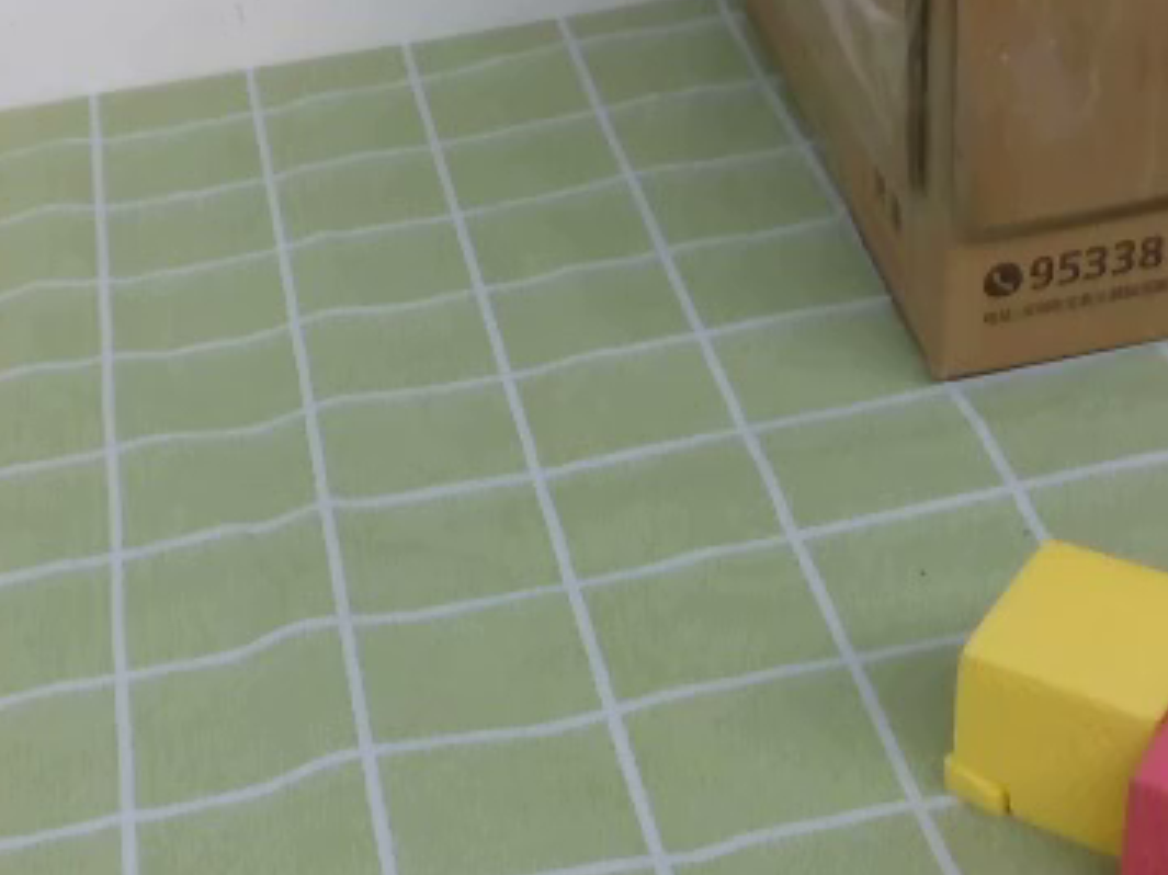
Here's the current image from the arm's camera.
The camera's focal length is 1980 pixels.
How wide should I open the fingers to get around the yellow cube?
~0.03 meters
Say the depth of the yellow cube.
~0.33 meters
